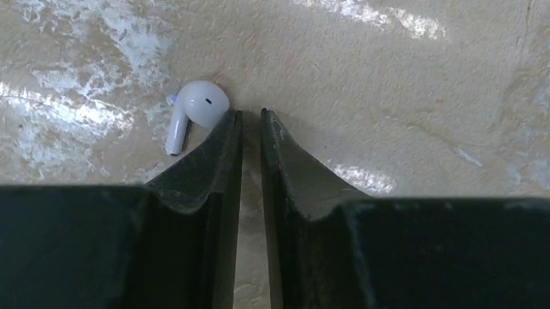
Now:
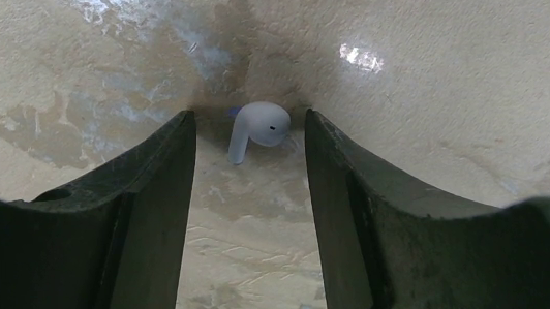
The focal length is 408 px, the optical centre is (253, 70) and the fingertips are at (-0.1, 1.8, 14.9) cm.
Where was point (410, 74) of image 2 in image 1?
[331, 38]
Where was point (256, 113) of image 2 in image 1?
[190, 92]
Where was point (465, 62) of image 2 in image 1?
[379, 19]
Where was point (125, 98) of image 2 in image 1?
[62, 97]
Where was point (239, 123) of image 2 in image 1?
[175, 109]
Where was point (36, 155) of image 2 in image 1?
out of view
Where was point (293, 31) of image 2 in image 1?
[212, 8]
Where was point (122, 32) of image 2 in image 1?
[58, 28]
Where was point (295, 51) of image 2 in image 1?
[217, 27]
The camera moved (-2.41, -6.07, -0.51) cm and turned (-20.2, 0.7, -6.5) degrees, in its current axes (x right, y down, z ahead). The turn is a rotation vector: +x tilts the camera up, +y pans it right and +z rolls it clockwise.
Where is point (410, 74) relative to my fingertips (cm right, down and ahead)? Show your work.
Same point in image 1: (331, 38)
Lens distortion: small
Without the rotation = (331, 38) rotated by (20.2, -0.7, 6.5) degrees = (345, -107)
Disparity in y = -107 - 74 = -181 px
Pixels from centre = -107 - 70 = -177 px
Depth = (focal length · move down - pixels from centre · move ahead) / disparity = (408 · (-6.07) - (-177) · (-0.51)) / (-181) = (-2476.56 - 90.27) / (-181) = -2566.83 / (-181) = 14.2 cm
Right of the camera = (x - centre x) · depth / focal length = (410 - 253) · 14.2 / 408 = 5.5 cm
Down from the camera = (y - centre y) · depth / focal length = (74 - 70) · 14.2 / 408 = 0.1 cm
From the fingertips = (right, down, depth) - fingertips = (5.5, 0.1, 14.2) - (-0.1, 1.8, 14.9) = (5.6, -1.7, -0.7) cm
Is that point where the fingertips would close? no
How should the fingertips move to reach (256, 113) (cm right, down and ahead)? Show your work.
Same point in image 1: (190, 92)
Lens distortion: small
Without the rotation = (190, 92) rotated by (20.2, -0.7, 6.5) degrees = (188, -64)
Disparity in y = -64 - 113 = -177 px
Pixels from centre = -64 - 70 = -134 px
Depth = (focal length · move down - pixels from centre · move ahead) / disparity = (408 · (-6.07) - (-134) · (-0.51)) / (-177) = (-2476.56 - 68.34) / (-177) = -2544.9 / (-177) = 14.4 cm
Right of the camera = (x - centre x) · depth / focal length = (256 - 253) · 14.4 / 408 = 0.1 cm
Down from the camera = (y - centre y) · depth / focal length = (113 - 70) · 14.4 / 408 = 1.5 cm
From the fingertips = (right, down, depth) - fingertips = (0.1, 1.5, 14.4) - (-0.1, 1.8, 14.9) = (0.2, -0.3, -0.5) cm
Is that point where the fingertips would close? yes
